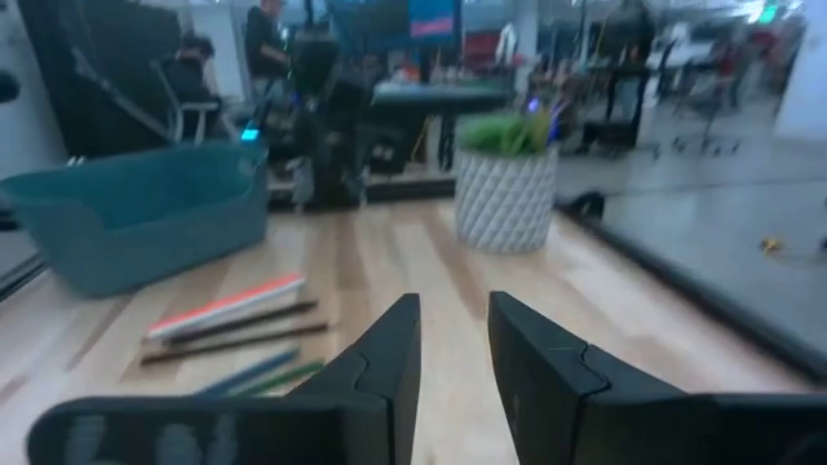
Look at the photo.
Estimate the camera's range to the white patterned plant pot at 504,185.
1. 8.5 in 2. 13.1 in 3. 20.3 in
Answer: 3
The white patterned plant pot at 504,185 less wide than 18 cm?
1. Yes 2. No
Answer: 1
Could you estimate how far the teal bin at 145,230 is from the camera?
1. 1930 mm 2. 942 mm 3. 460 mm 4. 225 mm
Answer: 3
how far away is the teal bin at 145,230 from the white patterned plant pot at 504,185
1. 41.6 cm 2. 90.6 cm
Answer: 1
